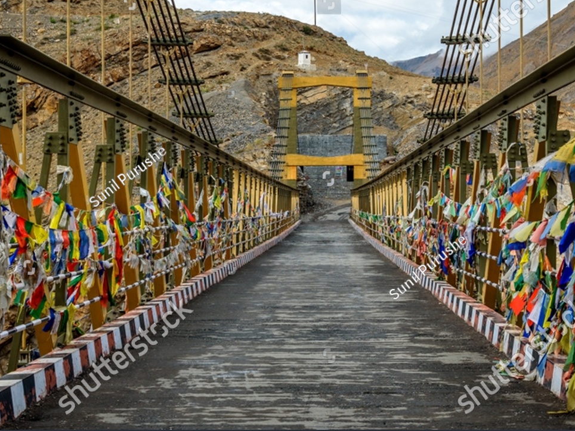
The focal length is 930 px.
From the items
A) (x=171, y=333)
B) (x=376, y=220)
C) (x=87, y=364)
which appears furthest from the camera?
(x=376, y=220)

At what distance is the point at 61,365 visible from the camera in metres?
5.19

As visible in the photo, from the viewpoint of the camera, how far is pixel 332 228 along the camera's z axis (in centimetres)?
3962

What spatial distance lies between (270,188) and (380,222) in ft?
19.6

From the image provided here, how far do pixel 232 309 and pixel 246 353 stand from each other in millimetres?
2759

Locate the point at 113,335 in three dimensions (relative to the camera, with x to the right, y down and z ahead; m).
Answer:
(-1.19, 0.82, 6.42)

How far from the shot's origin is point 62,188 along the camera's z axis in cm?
594

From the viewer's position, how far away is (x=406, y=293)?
10623 millimetres

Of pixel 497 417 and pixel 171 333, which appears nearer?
pixel 497 417

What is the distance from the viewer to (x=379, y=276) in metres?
13.4

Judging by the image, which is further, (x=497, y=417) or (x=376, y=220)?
(x=376, y=220)

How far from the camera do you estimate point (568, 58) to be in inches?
200

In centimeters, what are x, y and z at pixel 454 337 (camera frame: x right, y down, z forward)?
(127, 93, 705)

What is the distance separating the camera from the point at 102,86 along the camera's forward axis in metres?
6.53

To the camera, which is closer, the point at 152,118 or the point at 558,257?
the point at 558,257

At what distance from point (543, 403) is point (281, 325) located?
3.47m

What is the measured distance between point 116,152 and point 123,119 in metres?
0.27

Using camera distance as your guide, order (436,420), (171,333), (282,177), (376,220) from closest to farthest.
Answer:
(436,420) → (171,333) → (376,220) → (282,177)

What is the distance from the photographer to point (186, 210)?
10.4m

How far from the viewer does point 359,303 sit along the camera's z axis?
31.5 ft

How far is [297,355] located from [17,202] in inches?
85.3

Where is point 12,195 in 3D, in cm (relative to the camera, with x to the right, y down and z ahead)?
(-140, -10, 480)

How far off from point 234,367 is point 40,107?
58394mm
